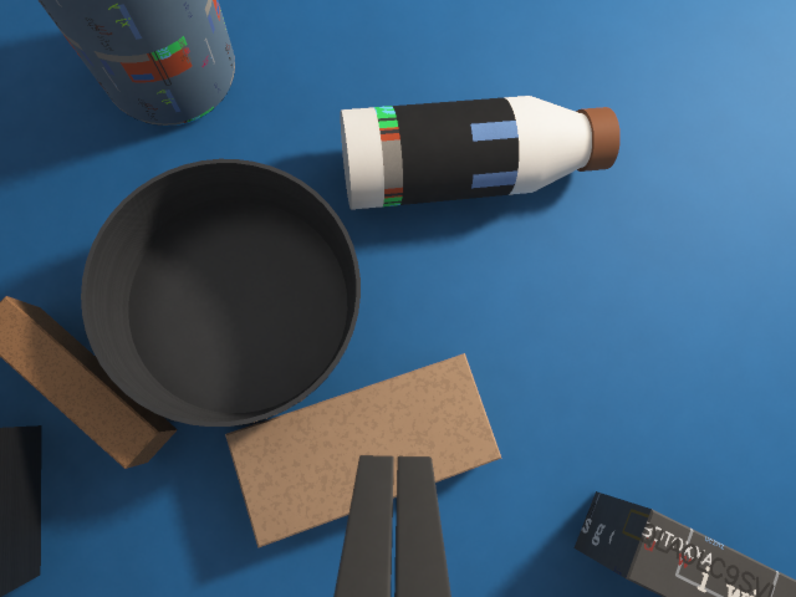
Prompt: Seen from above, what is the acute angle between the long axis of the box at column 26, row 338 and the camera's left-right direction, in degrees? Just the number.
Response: 40

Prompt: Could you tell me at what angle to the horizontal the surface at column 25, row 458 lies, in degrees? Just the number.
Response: 90

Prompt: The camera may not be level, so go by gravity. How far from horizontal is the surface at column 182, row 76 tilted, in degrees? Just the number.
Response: 90

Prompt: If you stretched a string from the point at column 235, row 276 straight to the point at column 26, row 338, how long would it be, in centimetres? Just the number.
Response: 8.9

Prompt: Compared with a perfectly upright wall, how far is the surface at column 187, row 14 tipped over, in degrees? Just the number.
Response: 0

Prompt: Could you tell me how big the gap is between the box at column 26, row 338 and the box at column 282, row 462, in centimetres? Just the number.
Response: 2.5

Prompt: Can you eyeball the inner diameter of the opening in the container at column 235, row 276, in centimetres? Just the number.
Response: 10.7

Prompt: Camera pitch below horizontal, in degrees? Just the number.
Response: 78

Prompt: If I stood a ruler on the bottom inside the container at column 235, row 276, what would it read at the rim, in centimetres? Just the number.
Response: 4.0

